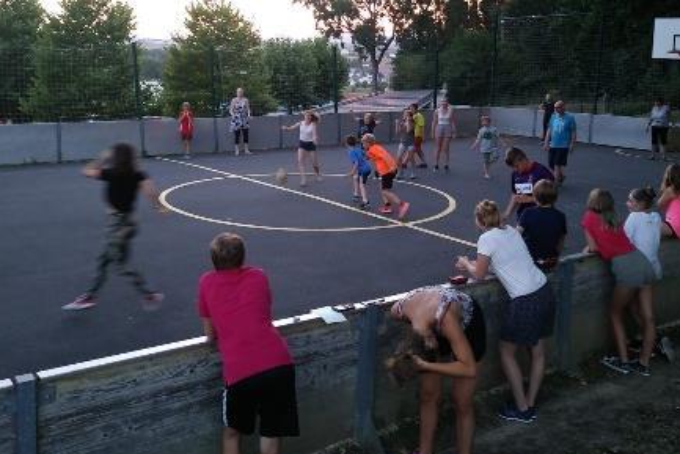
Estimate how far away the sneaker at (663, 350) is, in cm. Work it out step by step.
Edges: (663, 335), (664, 361)
Physical span across the line of sight ≈ 24.8 cm
Span in pixels = √((664 - 663)² + (361 - 335)²) = 26 px
Focal length ≈ 770 px
Depth = focal length · physical span / span in pixels = 770 · 24.8 / 26 = 734.5 cm
